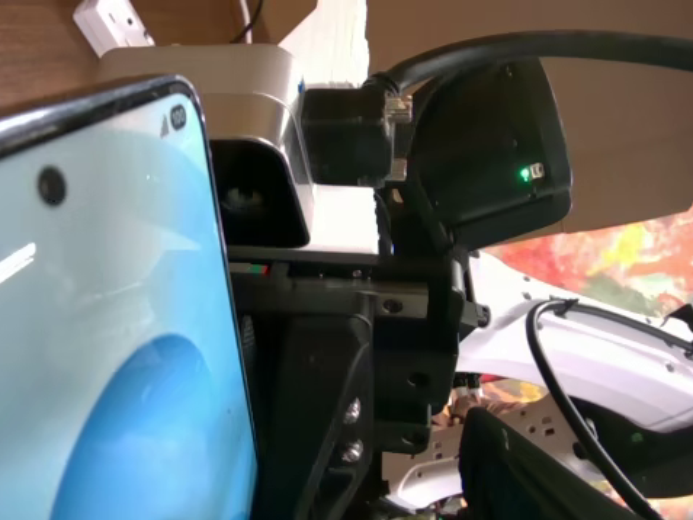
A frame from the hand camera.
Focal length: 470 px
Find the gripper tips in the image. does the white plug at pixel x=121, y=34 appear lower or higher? Higher.
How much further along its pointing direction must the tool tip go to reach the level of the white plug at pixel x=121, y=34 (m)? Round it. 0.36 m.
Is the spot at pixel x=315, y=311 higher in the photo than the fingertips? Yes.
